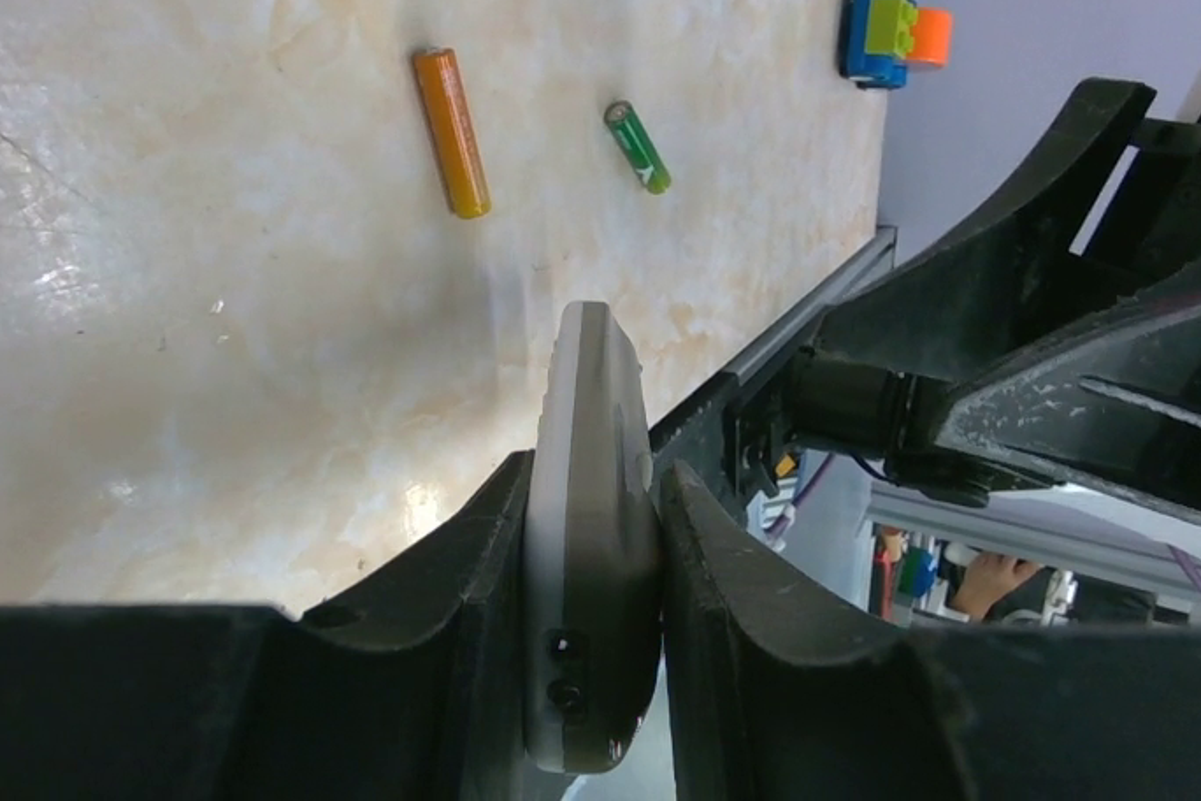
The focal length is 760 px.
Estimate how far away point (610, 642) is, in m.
0.105
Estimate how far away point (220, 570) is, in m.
0.168
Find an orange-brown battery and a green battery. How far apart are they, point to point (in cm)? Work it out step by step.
Orange-brown battery: pixel (450, 130), depth ~ 19.6 cm
Green battery: pixel (636, 144), depth ~ 27.7 cm
Offset across the image ~ 5.7 cm
Depth offset = 27.7 - 19.6 = 8.1 cm
Straight-line distance = sqrt(offset across the image**2 + depth offset**2) = sqrt(5.7**2 + 8.1**2) = 9.9 cm
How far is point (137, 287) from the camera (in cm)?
14.3
